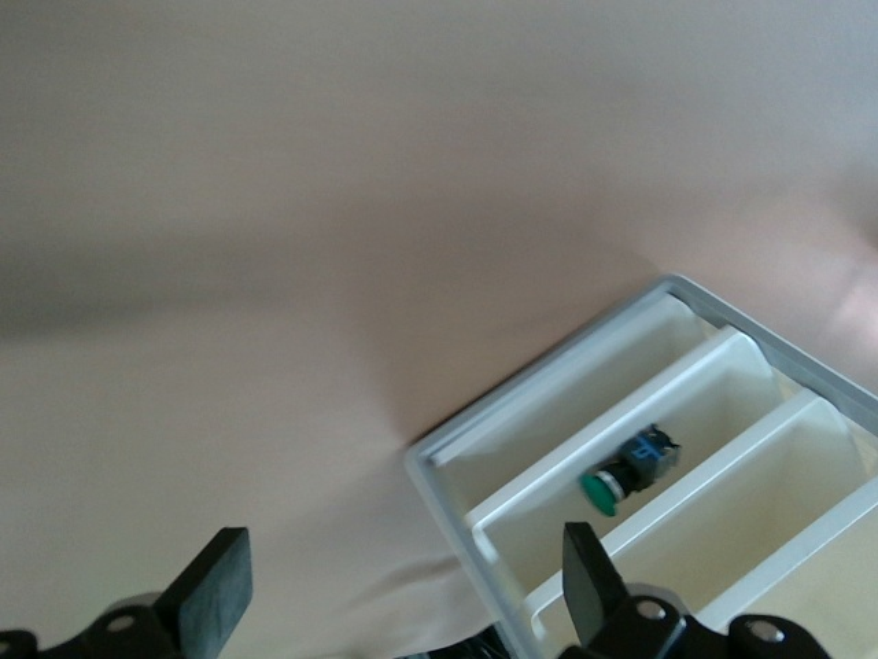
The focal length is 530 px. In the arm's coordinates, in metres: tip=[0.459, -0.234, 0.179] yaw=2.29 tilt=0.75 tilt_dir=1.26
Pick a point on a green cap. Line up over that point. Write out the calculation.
Green cap: pixel (593, 486)
Spot straight below the gripper: (274, 247)
Offset right in the image ≈ 0.176 m
Offset up in the image ≈ -0.203 m
Image right, in the arm's axes = (cos(yaw), sin(yaw)) = (cos(2.29), sin(2.29)) = (-0.659, 0.752)
Image up, in the arm's axes = (-sin(yaw), cos(yaw)) = (-0.752, -0.659)
Move = offset right · image right + offset up · image up = 0.176 · (-0.659, 0.752) + (-0.203) · (-0.752, -0.659) = (0.037, 0.266) m
Goal = tip + move = (0.459, -0.234) + (0.037, 0.266) = (0.496, 0.032) m
Distance to move = √(0.037² + 0.266²) = 0.269 m
Lined up already (within 0.02 m)? 0.269 ≥ 0.02, so no
